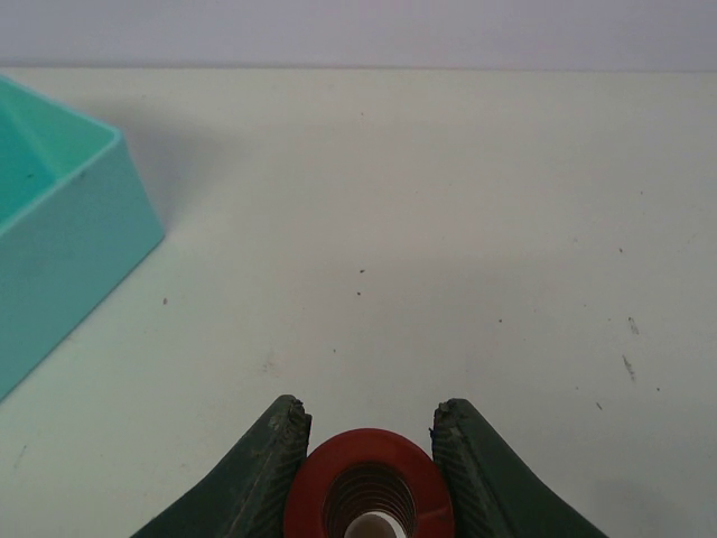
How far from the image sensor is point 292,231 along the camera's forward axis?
263mm

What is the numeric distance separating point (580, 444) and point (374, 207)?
6.53 inches

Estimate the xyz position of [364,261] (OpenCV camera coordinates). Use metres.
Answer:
(0.002, -0.005, 0.249)

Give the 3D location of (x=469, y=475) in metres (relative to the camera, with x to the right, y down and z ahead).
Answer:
(0.018, 0.033, 0.071)

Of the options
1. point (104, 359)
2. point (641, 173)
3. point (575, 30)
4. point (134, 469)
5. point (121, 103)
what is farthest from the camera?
point (121, 103)

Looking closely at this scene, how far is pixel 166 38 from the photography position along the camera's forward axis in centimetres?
32.8

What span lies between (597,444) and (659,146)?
0.712 ft

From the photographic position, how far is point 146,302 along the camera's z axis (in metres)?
0.237

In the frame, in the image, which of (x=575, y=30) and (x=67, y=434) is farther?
(x=575, y=30)

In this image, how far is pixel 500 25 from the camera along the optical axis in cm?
31.0

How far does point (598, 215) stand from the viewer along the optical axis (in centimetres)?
26.4

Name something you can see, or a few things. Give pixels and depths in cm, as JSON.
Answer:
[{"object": "large red spring", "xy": [317, 494], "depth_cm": 5.5}]

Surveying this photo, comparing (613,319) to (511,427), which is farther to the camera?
(613,319)

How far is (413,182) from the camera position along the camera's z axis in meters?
0.283

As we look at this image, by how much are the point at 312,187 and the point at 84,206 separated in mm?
130

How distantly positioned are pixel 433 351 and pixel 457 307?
0.029 m

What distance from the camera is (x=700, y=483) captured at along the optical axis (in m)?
0.183

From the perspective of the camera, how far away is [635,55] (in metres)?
0.324
